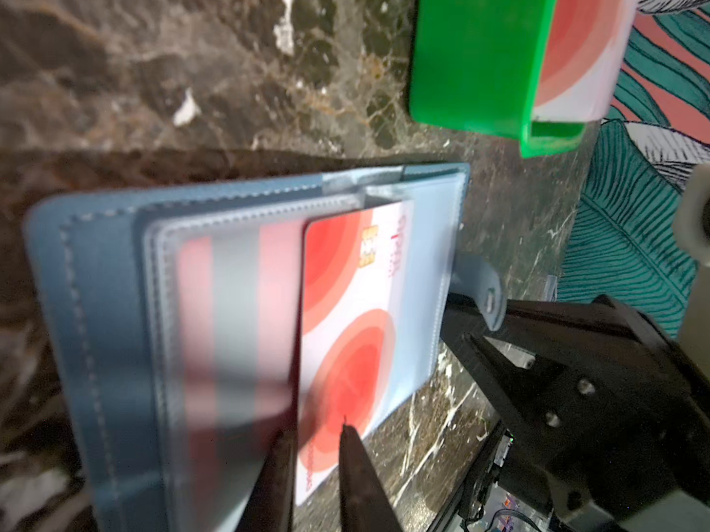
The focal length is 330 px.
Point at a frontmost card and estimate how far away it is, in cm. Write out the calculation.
Pixel: (357, 244)
Edges: (326, 476), (361, 210)
Apparent size = √((361 - 326)² + (476 - 210)²) = 268 px
Physical size ≈ 8.4 cm
Distance from the camera = focal length × physical size / apparent size = 330 × 8.4 / 268 = 10.3 cm
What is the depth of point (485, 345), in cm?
15.6
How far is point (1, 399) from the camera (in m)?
0.05
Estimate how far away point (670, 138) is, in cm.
46.8
